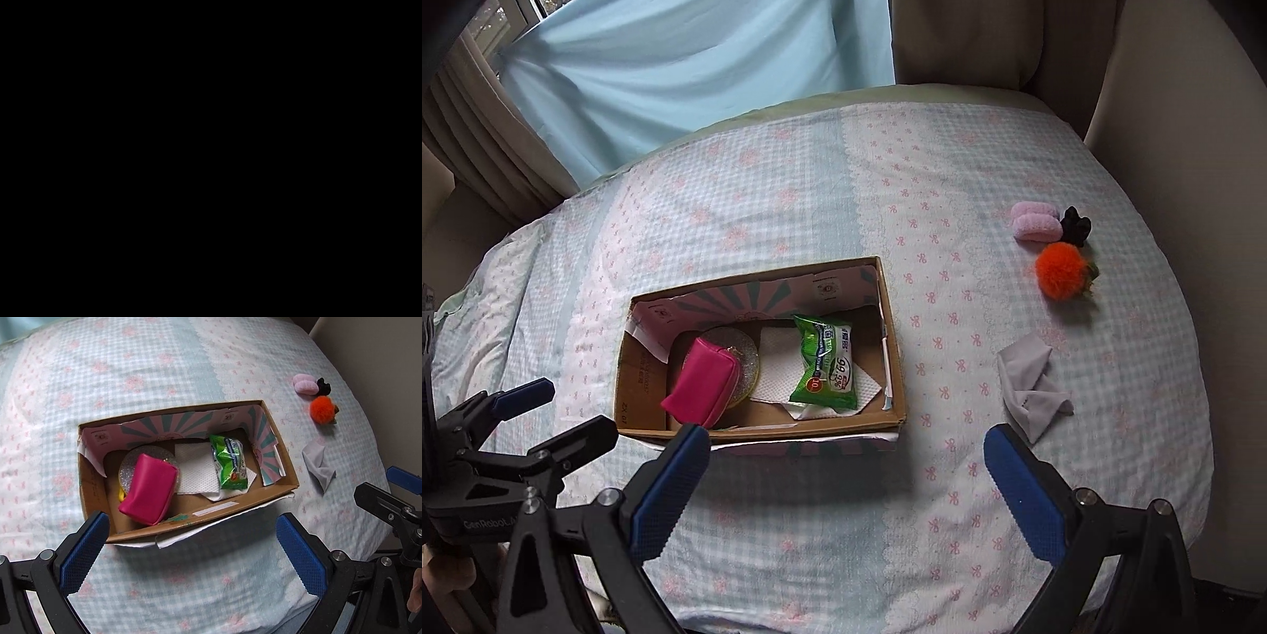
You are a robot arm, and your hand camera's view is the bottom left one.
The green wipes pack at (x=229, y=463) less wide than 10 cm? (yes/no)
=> Yes
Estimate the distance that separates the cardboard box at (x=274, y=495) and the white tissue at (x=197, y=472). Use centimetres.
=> 14.7
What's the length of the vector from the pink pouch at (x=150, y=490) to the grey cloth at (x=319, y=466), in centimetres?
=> 38.6
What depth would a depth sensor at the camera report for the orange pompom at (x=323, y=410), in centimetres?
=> 41.9
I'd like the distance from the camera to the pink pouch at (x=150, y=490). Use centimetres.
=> 28.3
